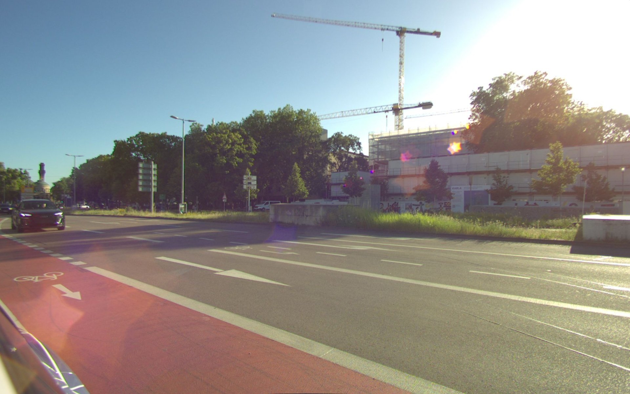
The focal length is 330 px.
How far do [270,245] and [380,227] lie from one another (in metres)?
5.61

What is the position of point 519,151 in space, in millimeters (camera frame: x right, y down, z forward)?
(27319, -5687, 42746)

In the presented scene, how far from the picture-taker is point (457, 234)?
39.4ft

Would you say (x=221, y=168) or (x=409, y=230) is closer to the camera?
(x=409, y=230)

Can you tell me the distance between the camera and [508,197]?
40.3 meters

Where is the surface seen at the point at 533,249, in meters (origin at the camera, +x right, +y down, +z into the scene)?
(6.10, 1.42, 8.95)

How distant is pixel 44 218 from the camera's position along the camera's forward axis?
678 inches

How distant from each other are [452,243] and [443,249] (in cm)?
138

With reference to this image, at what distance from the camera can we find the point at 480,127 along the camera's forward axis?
59.3 m

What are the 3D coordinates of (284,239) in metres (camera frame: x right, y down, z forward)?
(-0.94, 1.60, 12.24)

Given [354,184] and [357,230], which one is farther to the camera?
[354,184]

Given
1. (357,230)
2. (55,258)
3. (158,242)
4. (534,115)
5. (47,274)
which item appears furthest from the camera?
(534,115)

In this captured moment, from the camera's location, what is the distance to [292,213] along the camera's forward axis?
17.7 m

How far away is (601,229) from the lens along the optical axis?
972cm

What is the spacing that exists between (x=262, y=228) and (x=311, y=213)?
2.74 m

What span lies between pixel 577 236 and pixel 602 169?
122ft

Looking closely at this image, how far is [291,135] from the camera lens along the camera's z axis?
78.2m

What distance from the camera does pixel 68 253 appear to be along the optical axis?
384 inches

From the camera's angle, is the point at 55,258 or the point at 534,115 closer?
the point at 55,258

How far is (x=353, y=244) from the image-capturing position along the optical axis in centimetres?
1069

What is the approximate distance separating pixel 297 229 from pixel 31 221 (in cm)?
1366

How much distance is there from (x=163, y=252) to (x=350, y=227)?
8.34 meters

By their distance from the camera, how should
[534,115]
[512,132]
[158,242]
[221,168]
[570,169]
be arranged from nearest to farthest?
[158,242]
[570,169]
[534,115]
[512,132]
[221,168]
